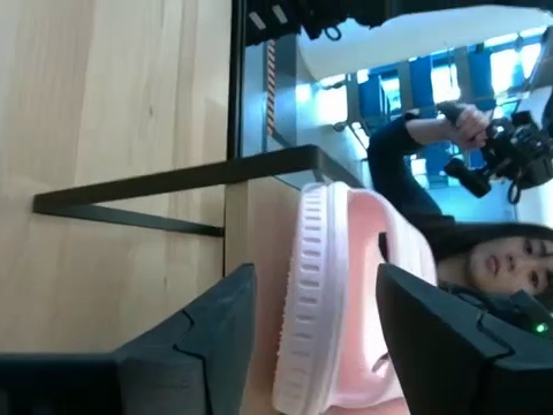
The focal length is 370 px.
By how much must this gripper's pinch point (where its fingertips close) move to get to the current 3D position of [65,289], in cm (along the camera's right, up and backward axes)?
(-14.9, -3.4, -13.3)

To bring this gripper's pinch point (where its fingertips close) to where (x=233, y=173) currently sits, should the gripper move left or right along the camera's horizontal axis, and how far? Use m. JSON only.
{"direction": "left", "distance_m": 0.030}

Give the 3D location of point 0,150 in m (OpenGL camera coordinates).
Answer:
(-0.159, 0.033, -0.212)

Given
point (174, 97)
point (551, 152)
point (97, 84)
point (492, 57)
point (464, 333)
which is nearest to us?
point (464, 333)

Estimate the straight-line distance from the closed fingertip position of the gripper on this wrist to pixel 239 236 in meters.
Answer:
0.065

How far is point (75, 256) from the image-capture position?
0.251 meters

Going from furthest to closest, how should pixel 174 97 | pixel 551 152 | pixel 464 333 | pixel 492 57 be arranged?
pixel 492 57 > pixel 551 152 > pixel 174 97 > pixel 464 333

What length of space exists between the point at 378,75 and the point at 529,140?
3183 mm

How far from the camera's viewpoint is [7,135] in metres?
0.216

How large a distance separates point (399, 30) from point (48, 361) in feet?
11.393

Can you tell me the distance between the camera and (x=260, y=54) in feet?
8.033

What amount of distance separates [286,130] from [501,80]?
7.251ft

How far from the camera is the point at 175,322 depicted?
2.62 inches

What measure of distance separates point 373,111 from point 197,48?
11.311 feet

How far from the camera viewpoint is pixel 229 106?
456 millimetres

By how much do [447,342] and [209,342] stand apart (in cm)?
4.1

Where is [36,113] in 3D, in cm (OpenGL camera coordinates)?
(-15.1, 5.9, -23.3)

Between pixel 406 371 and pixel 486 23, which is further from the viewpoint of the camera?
pixel 486 23

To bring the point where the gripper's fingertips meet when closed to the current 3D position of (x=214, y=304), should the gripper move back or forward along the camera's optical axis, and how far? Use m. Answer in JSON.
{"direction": "back", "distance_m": 0.035}

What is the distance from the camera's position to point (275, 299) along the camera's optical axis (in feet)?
0.579

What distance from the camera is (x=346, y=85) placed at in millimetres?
3656

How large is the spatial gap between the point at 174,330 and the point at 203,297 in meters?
0.015

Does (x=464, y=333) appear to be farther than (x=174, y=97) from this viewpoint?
No

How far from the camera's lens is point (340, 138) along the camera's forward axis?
12.160 ft

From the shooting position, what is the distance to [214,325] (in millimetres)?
65

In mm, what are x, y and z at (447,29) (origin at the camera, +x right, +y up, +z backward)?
(1384, 1440, -3005)

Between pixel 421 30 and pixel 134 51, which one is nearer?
pixel 134 51
